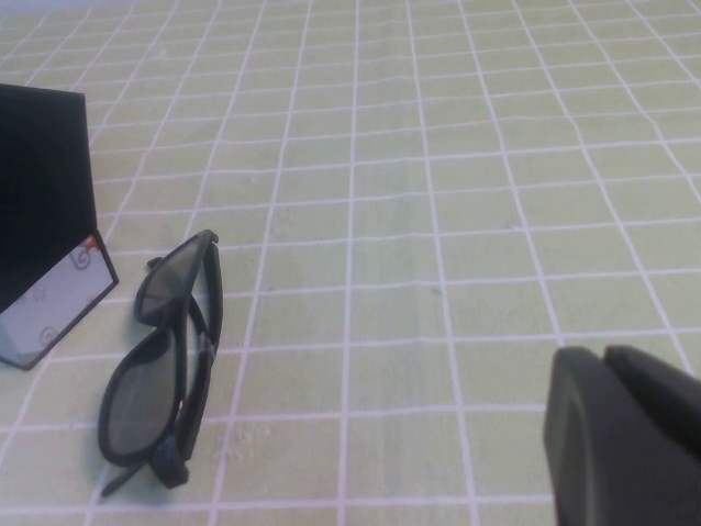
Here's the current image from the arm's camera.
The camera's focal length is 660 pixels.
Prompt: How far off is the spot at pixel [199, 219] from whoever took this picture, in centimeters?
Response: 43.5 cm

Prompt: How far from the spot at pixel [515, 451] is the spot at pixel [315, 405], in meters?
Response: 0.090 m

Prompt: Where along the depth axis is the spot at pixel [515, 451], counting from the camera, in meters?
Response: 0.278 m

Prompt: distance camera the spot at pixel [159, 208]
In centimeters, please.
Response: 45.0 cm

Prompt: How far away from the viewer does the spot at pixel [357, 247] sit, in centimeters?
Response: 39.6 cm

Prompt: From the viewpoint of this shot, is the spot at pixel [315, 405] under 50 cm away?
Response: yes

